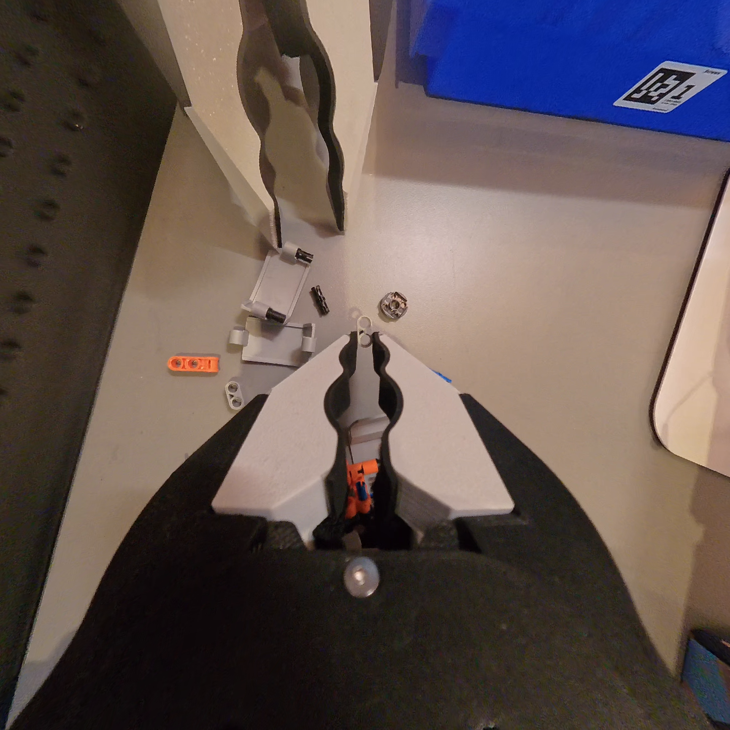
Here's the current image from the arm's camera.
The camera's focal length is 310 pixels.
- Could you estimate how far the point at <0, 446> is from the camera?
- around 5.4 inches
- Less than 13 inches between the lens and the point at <343, 159>? Write 1 for yes and 0 for no.
- 1
- Depth to the point at <143, 64>, please.
- around 6.0 inches
- Depth ordering question: the point at <543, 8> in front of the point at <388, 411> relative to the camera? Write 1 for yes and 0 for no.
- 0
- Estimate the distance that separates the point at <143, 64> and the point at <386, 673>.
- around 9.8 inches
- Answer this for the image: the point at <386, 673> closer to the camera than the point at <216, 119>? Write 1 for yes and 0 for no.
- 1
